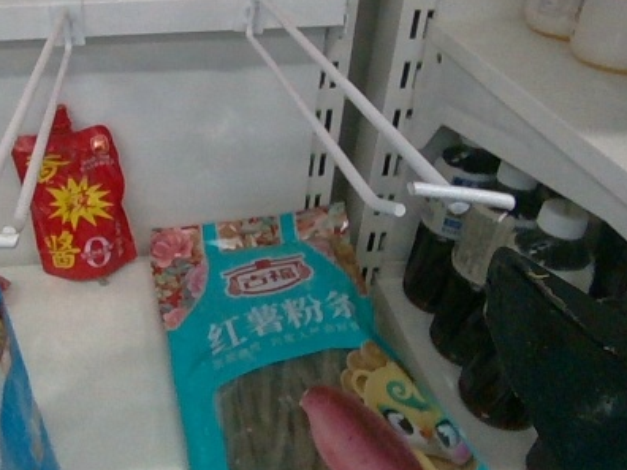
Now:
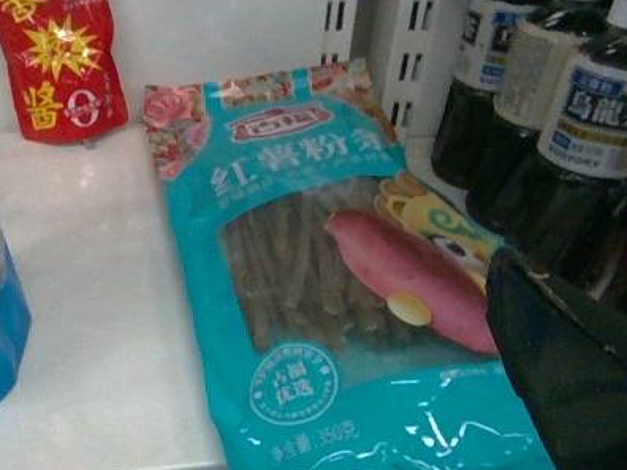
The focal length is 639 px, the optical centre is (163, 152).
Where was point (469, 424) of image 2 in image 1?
out of view
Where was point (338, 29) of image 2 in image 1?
[320, 175]
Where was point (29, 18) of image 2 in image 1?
[51, 178]
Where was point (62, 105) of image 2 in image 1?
[79, 250]
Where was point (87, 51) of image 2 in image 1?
[101, 204]
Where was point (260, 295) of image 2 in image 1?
[246, 464]
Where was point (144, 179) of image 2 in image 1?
[151, 321]
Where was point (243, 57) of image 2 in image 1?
[236, 201]
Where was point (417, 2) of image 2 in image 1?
[389, 154]
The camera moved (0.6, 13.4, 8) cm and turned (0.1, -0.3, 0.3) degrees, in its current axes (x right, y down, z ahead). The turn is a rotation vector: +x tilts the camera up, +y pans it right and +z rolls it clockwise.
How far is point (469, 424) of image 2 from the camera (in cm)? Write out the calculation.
In image 1: out of view, so can't triangulate
Estimated depth ~ 26.9 cm
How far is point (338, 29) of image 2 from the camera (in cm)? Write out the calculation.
In image 1: (320, 175)
Lens distortion: small
With the camera's turn undone = (320, 175) rotated by (-0.1, 0.3, -0.3) degrees = (324, 175)
Shift in y = 175 - 29 = 146 px
Pixels from centre = 175 - 152 = 23 px
Depth = (focal length * move down - pixels from centre * move ahead) / shift = (639 * 13.4 - 23 * 8) / 146 = (8562.6 - 184) / 146 = 8378.6 / 146 = 57.4 cm
